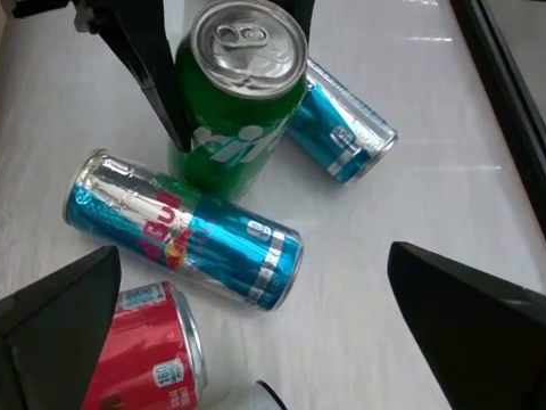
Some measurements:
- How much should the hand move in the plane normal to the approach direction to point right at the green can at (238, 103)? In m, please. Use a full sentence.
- The gripper should go 0.002 m to the left and 0.041 m up.
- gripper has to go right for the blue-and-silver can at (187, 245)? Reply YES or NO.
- NO.
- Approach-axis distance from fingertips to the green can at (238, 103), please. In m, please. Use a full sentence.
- Only counting the approach direction, the green can at (238, 103) is forward of the fingertip plane by 0.071 m.
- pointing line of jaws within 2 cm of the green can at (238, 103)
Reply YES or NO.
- NO.
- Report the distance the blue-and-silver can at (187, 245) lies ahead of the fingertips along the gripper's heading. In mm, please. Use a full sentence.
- The remaining forward travel before the fingers are even with the blue-and-silver can at (187, 245) is 87 mm.
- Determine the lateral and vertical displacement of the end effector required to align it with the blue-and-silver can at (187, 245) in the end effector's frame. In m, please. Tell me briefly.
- It's 0.028 m to the left and 0.037 m down.
